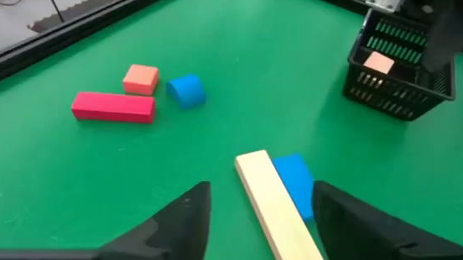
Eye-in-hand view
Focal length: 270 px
If the camera panned left, would the red block at [95, 106]'s distance from the centre of the view grow?
(1) yes
(2) no
-> 2
Were the photo reflected across its vertical midline, where would the red block at [95, 106] end up, right or left?
(1) left
(2) right
-> 2
From the camera's view, which side of the gripper, right or left, is opposite the side the blue block at [291, 167] is on?
(1) right
(2) left
-> 2
